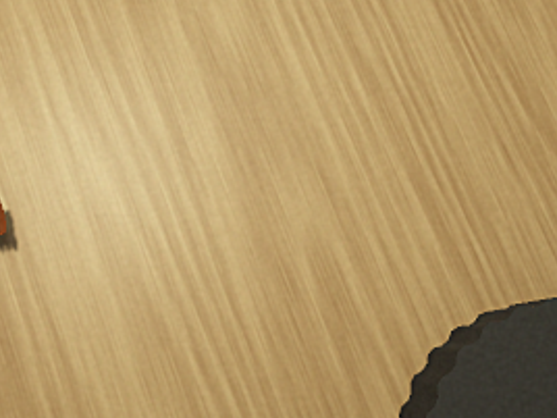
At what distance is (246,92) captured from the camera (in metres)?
0.138

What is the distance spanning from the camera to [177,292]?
129 mm

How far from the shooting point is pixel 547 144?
14.2 cm

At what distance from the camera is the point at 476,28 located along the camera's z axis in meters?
0.146

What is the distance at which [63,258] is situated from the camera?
128mm

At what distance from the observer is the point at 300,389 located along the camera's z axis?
0.419 ft

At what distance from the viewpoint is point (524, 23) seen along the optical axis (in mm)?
147

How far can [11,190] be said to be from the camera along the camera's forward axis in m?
0.130

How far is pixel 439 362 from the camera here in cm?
12.4
